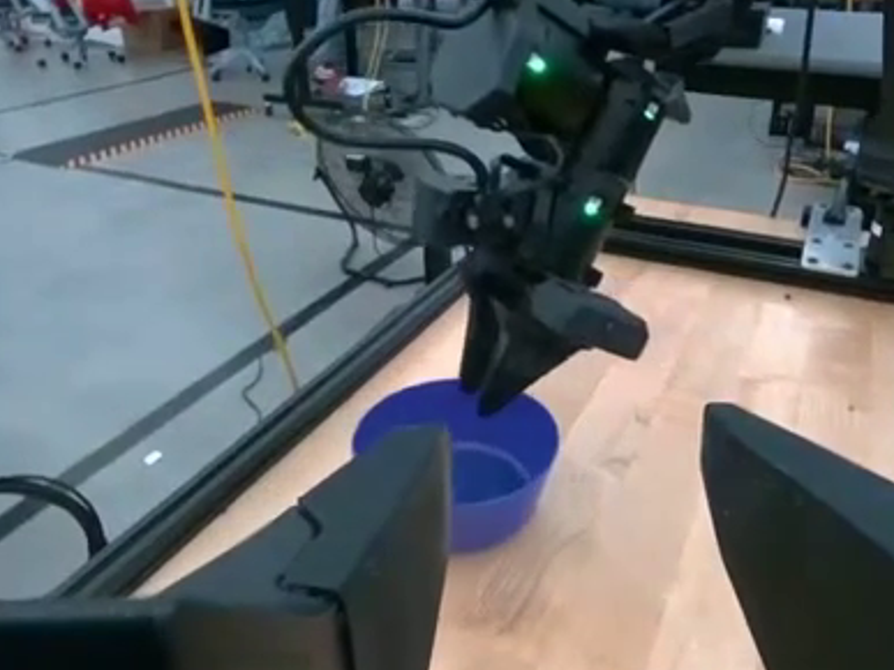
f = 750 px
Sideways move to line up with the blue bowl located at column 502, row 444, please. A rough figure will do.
About 0.01 metres to the left, I think.
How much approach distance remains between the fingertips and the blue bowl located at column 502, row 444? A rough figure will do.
The blue bowl located at column 502, row 444: 0.32 metres.
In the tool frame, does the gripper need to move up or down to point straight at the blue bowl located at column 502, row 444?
It's down.
